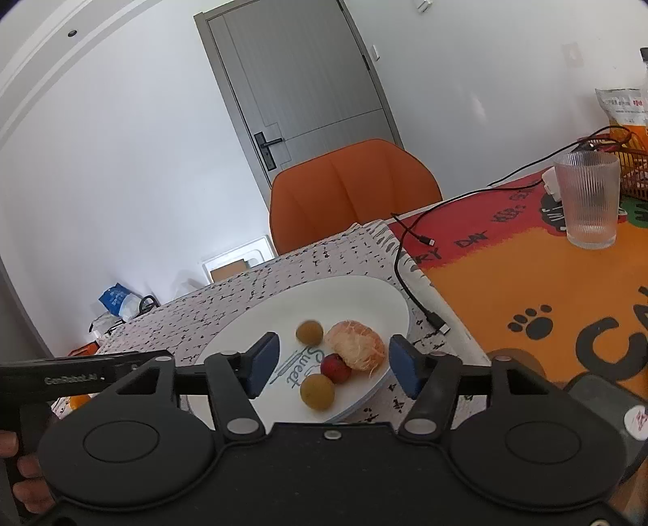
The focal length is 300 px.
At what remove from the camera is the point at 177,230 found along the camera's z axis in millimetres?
1735

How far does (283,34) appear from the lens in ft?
4.54

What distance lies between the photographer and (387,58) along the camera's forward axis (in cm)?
125.6

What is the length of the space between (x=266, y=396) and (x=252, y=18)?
1993 mm

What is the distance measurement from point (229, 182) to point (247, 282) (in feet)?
4.41

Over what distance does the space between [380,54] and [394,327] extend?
1.64 meters

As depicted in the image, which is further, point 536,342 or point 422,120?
point 422,120

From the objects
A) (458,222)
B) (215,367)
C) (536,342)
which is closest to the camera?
(215,367)

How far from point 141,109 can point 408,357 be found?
2.08m

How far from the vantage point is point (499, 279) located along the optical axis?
28.4cm

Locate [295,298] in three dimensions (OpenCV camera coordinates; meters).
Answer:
(-0.042, 0.034, 0.334)

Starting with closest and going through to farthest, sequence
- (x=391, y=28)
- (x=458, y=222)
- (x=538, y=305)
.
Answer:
(x=538, y=305)
(x=458, y=222)
(x=391, y=28)

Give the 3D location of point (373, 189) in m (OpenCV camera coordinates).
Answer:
(0.115, -0.224, 0.843)

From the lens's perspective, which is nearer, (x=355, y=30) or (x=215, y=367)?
(x=215, y=367)

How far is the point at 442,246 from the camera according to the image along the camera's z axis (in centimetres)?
40.2

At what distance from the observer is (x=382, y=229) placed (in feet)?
1.65

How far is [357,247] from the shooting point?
1.600 feet

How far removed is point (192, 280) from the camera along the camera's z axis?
1.85m

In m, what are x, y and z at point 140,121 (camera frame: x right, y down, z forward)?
(-1.208, -0.922, 1.452)

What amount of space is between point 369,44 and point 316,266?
1576 millimetres

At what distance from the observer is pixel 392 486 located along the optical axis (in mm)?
40

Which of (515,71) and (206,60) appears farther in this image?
(206,60)

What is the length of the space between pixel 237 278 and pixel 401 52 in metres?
1.23
